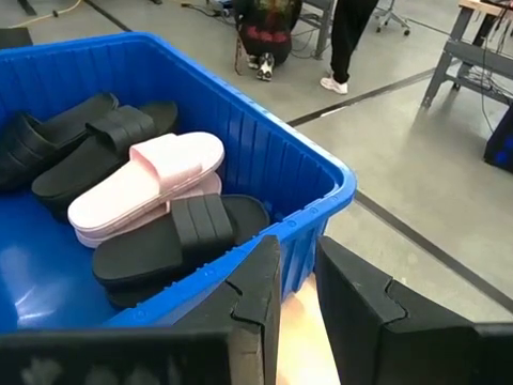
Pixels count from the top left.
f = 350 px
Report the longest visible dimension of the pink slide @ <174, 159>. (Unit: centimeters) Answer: about 25.0 centimeters
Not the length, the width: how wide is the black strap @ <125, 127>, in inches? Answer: about 3.4 inches
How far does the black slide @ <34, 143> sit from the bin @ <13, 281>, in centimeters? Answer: about 22.2 centimeters
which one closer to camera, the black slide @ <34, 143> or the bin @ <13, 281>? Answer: the bin
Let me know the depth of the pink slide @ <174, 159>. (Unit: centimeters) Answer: about 52.8 centimeters
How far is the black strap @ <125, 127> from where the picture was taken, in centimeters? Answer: about 55.8 centimeters
